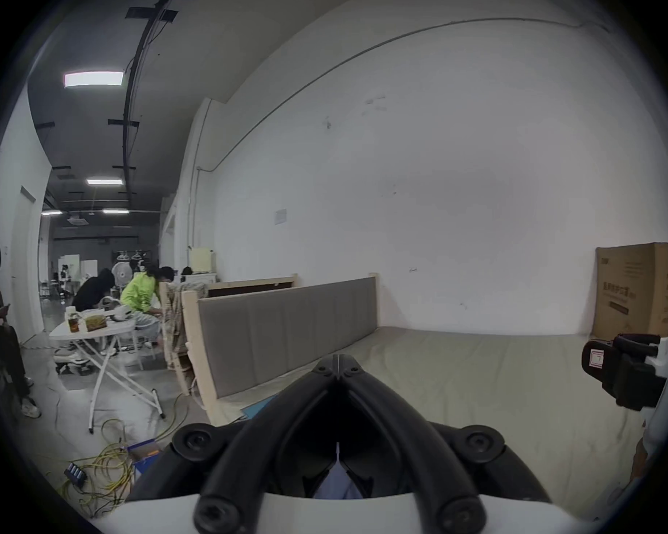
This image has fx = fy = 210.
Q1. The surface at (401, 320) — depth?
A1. I'd say 135cm.

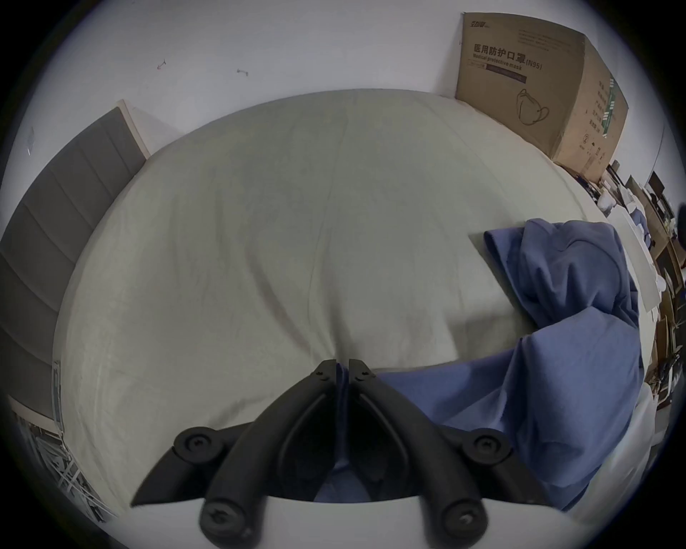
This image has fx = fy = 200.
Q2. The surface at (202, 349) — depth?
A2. I'd say 12cm.

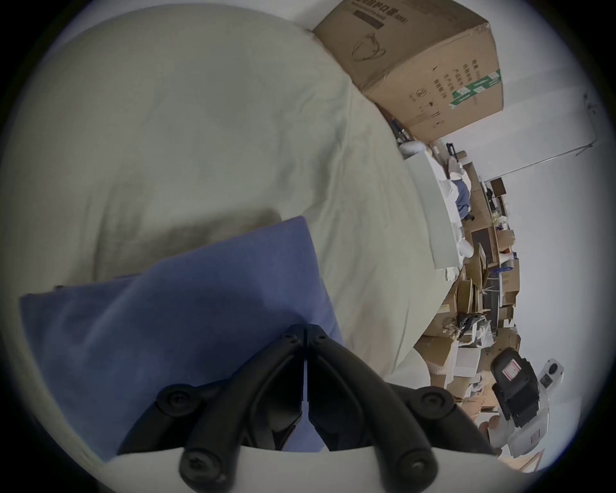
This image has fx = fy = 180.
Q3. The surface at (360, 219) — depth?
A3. I'd say 21cm.

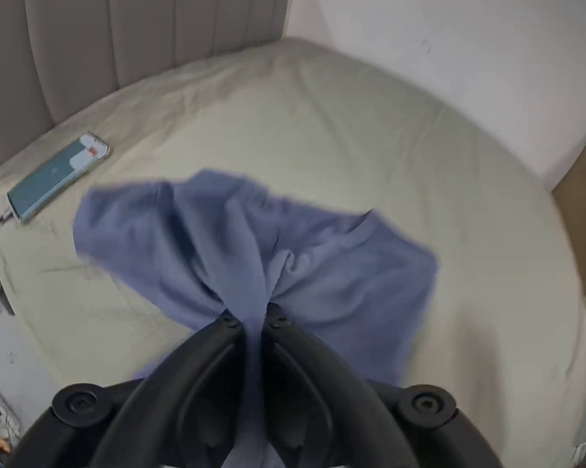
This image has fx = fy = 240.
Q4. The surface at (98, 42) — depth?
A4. I'd say 23cm.

